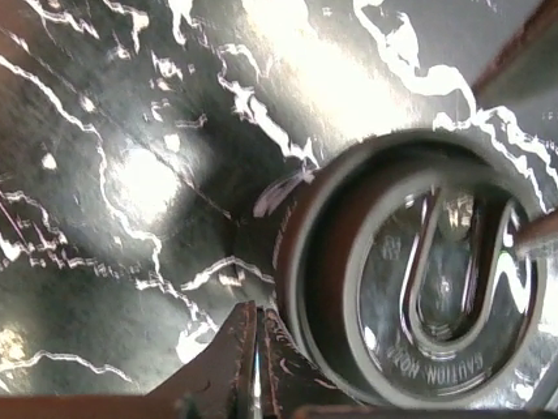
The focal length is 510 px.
- deeper object, the point at (59, 106) vs the point at (206, 358): The point at (59, 106)
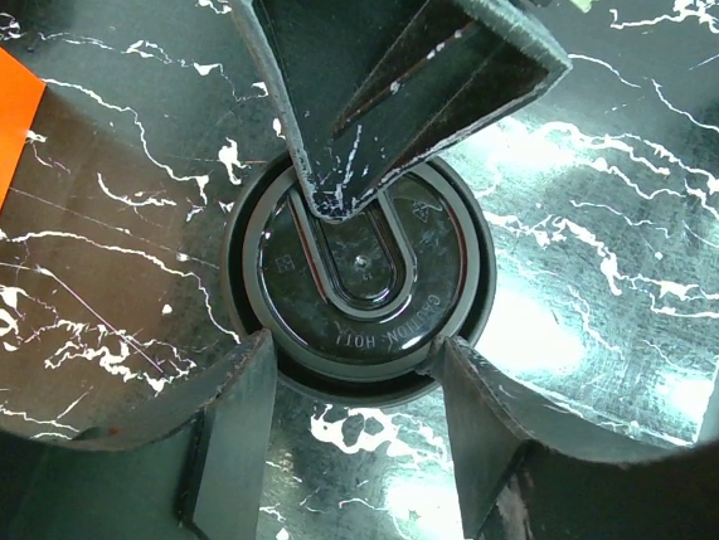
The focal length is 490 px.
- deeper object, the point at (10, 390) vs the point at (248, 458): The point at (10, 390)
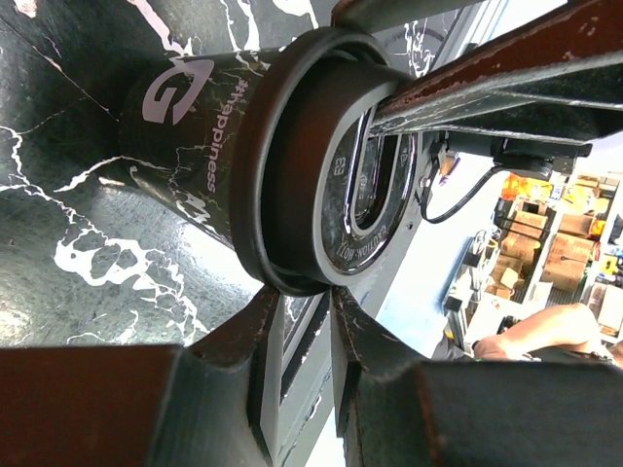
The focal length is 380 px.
- deeper object, the point at (44, 124) vs the point at (449, 170): The point at (449, 170)
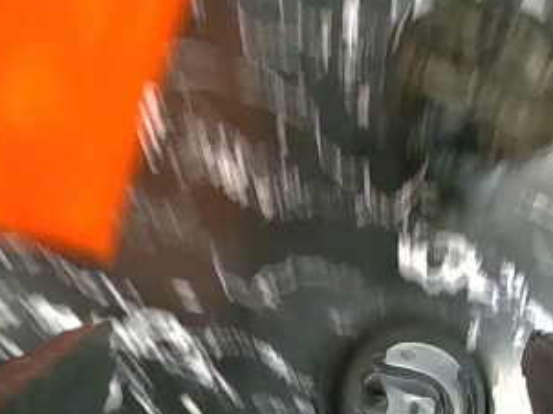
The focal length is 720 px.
- deeper object, the point at (207, 323) vs the point at (41, 358): The point at (207, 323)
